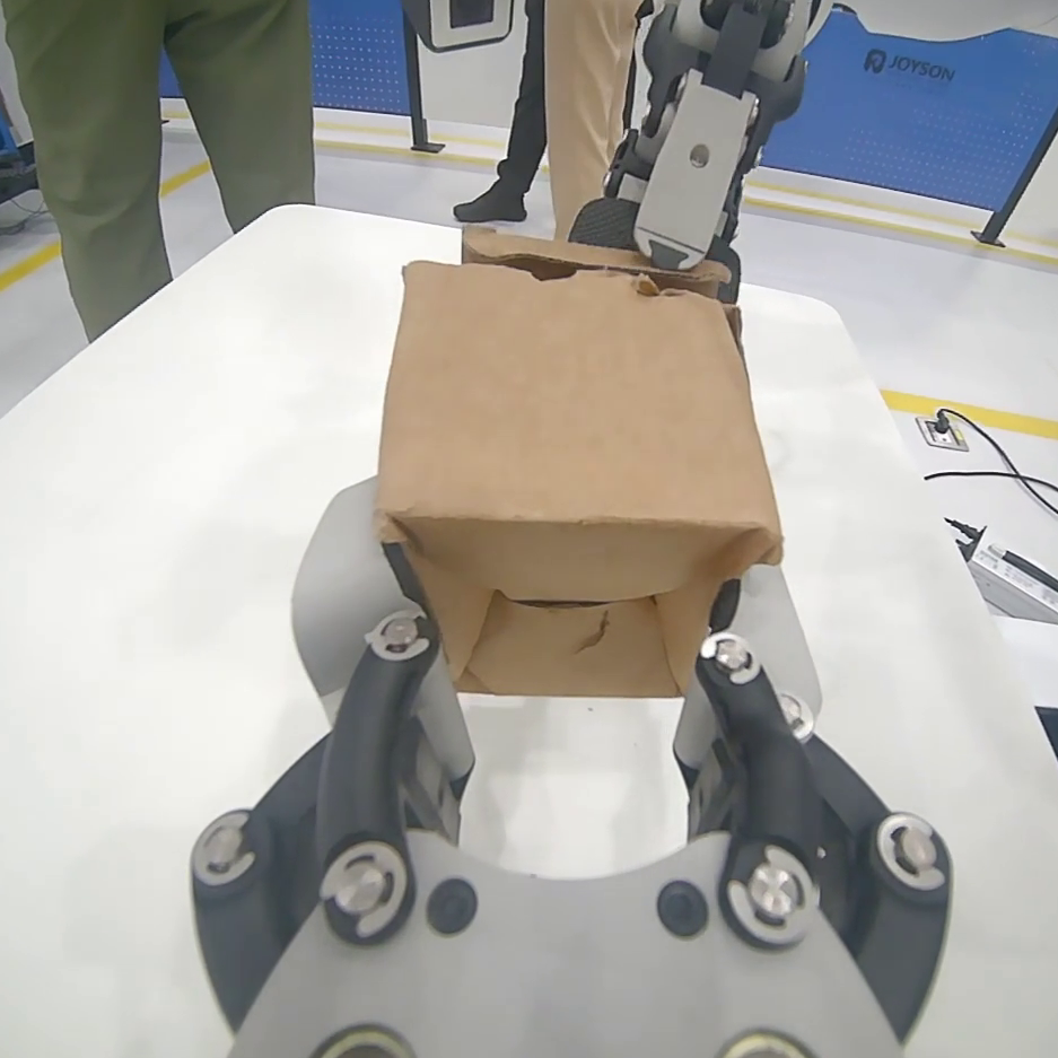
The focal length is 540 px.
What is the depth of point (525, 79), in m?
1.855
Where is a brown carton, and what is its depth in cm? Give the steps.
Pixel: (577, 481)
Endpoints: (381, 455), (769, 479)
Size in the image = √((769 − 381)² + (479 − 455)²) = 389 px
Physical size ≈ 7.7 cm
Distance = focal length × physical size ÷ size in the image = 540 × 7.7 ÷ 389 = 10.7 cm
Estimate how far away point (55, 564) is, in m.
0.246
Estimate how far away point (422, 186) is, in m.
2.331
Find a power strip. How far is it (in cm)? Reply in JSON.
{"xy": [1014, 585], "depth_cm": 103.8}
